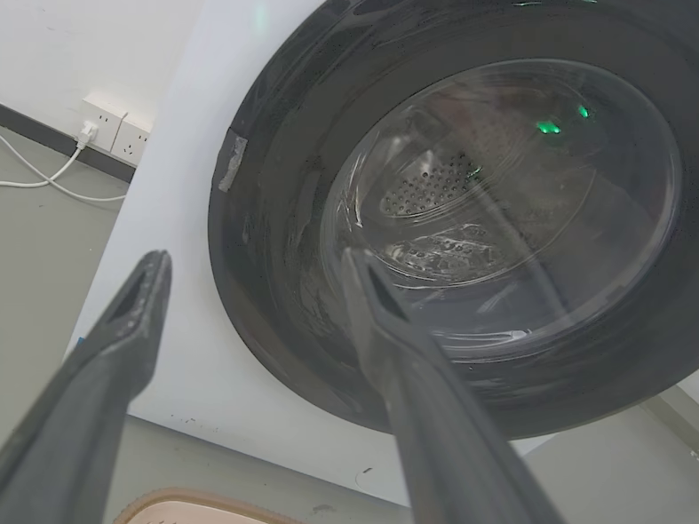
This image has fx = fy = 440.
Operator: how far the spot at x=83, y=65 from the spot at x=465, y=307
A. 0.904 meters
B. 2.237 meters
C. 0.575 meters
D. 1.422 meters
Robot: A
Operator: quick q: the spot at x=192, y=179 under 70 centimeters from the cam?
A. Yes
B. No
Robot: A
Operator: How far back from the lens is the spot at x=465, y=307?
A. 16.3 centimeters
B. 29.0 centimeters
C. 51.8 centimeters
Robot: C
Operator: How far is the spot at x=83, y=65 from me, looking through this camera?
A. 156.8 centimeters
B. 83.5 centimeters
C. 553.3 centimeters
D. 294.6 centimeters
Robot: B
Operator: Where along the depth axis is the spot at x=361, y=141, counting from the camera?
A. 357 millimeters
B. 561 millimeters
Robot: A
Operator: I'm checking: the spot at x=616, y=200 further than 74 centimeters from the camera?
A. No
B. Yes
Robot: A
